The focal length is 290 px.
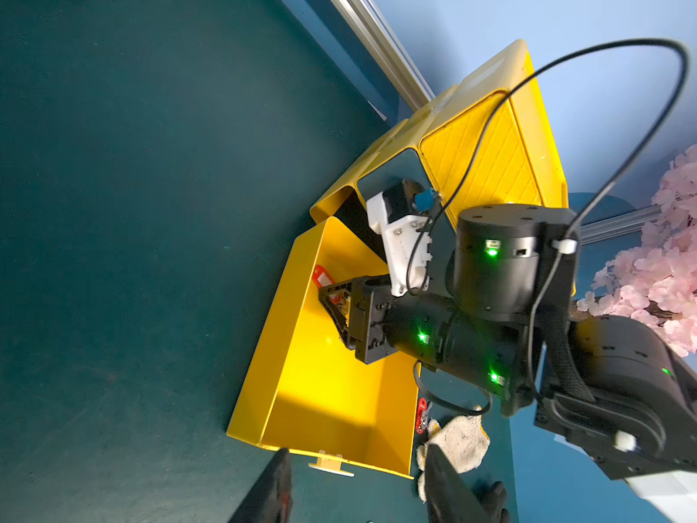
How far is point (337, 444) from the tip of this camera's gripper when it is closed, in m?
0.24

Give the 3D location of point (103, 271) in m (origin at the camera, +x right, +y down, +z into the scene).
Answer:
(-0.163, 0.007, 0.203)

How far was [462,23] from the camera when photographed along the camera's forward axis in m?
0.42

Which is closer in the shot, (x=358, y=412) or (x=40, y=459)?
(x=40, y=459)

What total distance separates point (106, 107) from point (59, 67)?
30 millimetres

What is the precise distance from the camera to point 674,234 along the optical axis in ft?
1.63

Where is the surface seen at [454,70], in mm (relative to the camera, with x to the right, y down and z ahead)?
(167, -278, 467)

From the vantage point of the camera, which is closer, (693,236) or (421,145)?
(421,145)

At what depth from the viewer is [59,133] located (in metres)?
0.20

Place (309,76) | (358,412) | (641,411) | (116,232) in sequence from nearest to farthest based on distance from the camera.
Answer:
(641,411) → (116,232) → (358,412) → (309,76)

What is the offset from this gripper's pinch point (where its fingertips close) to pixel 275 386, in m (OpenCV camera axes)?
(-0.058, 0.033, 0.125)

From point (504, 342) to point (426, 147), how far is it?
15.0cm

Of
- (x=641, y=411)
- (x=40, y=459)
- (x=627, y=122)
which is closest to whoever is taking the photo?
(x=641, y=411)

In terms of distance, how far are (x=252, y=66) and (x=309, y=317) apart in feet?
0.85

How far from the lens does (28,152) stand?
193 millimetres

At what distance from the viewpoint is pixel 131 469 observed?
189 mm

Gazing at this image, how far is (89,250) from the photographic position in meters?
0.20

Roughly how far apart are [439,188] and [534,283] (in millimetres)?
124

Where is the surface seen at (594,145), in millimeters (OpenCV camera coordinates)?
(472, -206, 551)

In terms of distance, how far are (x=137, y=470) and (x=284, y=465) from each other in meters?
0.18

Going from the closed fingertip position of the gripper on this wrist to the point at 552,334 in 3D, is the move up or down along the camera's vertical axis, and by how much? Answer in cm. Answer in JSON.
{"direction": "up", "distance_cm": 2.0}

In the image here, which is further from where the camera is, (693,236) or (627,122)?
(627,122)

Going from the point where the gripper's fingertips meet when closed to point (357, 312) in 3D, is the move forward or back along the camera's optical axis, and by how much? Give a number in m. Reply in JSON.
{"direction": "forward", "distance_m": 0.138}

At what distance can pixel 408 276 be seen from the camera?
228mm

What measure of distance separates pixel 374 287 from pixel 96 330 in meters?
0.19

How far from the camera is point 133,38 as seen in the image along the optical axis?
252 mm

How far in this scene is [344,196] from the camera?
0.33 metres
